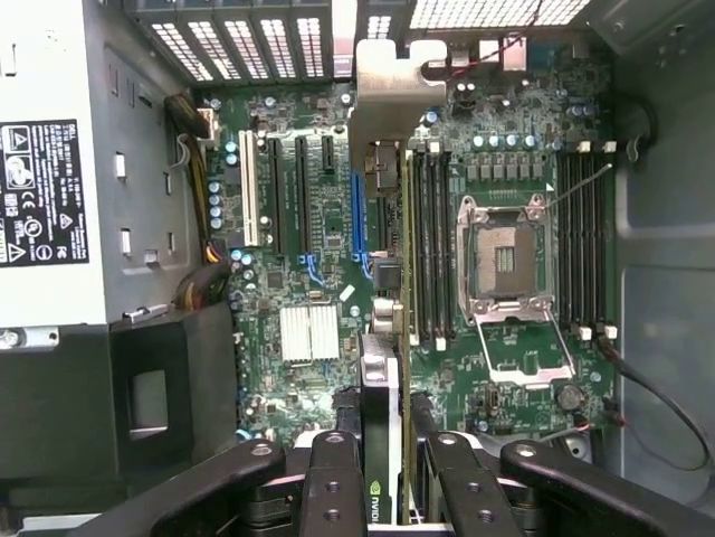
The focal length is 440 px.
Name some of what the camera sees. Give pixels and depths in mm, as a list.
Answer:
- gpu (380,431): 130 mm
- motherboard (323,270): 344 mm
- open processor socket (503,257): 348 mm

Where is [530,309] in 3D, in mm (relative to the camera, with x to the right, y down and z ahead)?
(137, 28, 345)

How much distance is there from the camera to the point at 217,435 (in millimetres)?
279

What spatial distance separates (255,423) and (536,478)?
11.52 inches

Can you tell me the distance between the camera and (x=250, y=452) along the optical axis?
9.8cm

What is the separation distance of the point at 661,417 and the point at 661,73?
240 mm

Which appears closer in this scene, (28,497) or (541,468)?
(541,468)

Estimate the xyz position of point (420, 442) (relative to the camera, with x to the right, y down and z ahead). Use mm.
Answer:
(17, 44, 113)

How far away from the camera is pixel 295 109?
0.34 metres

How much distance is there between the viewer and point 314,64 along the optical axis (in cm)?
30.5

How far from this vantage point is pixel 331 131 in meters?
0.34

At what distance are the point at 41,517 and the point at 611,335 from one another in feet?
1.25

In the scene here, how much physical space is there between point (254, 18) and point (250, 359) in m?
0.24

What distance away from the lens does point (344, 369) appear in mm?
350

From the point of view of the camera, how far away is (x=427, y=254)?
346mm

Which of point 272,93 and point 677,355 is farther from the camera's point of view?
point 272,93

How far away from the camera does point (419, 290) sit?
347 millimetres

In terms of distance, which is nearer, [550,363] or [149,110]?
[149,110]
